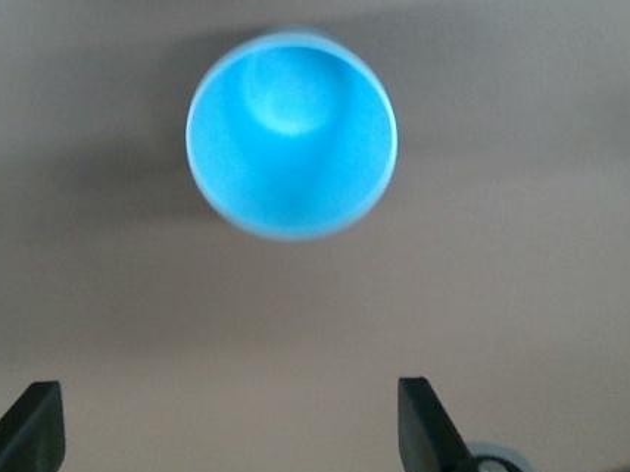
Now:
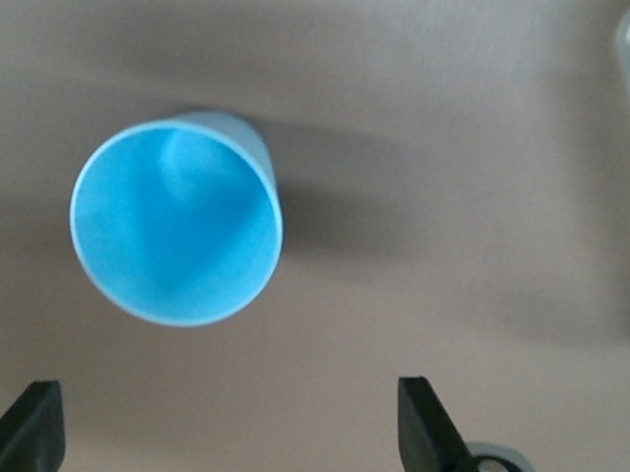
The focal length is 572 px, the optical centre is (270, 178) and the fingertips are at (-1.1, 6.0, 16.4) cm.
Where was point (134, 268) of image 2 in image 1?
[259, 192]
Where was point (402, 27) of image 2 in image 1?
out of view
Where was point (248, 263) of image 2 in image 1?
[365, 157]
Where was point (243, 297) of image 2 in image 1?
[373, 191]
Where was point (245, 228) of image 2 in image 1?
[350, 126]
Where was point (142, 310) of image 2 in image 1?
[281, 227]
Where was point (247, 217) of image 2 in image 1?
[352, 112]
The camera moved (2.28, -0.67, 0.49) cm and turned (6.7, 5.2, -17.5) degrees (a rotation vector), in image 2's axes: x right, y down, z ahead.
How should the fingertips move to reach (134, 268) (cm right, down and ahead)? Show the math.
In image 1: (259, 192)
Lens distortion: small
With the camera's turn undone = (259, 192) rotated by (-6.7, -5.2, 17.5) degrees = (193, 247)
Shift in x = 193 - 134 = 59 px
Pixels from centre = 193 - 270 = -77 px
Depth = (focal length · move right - pixels from centre · move ahead) / shift = (572 · 2.28 - (-77) · 0.49) / 59 = (1304.16 - (-37.73)) / 59 = 1341.89 / 59 = 22.7 cm
Right of the camera = (x - centre x) · depth / focal length = (134 - 270) · 22.7 / 572 = -5.4 cm
Down from the camera = (y - centre y) · depth / focal length = (268 - 178) · 22.7 / 572 = 3.6 cm
Offset = (right, down, depth) - fingertips = (-5.4, 3.6, 22.7) - (-1.1, 6.0, 16.4) = (-4.3, -2.4, 6.3) cm
Would the fingertips close on that exact spot? no
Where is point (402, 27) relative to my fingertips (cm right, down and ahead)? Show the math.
In image 1: out of view, so can't triangulate
Depth by eye ≈ 25.3 cm
Right of the camera = (x - centre x) · depth / focal length = (402 - 270) · 25.3 / 572 = 5.8 cm
Down from the camera = (y - centre y) · depth / focal length = (27 - 178) · 25.3 / 572 = -6.7 cm
Offset = (right, down, depth) - fingertips = (5.8, -6.7, 25.3) - (-1.1, 6.0, 16.4) = (6.9, -12.7, 8.9) cm
Would the fingertips close on that exact spot? no
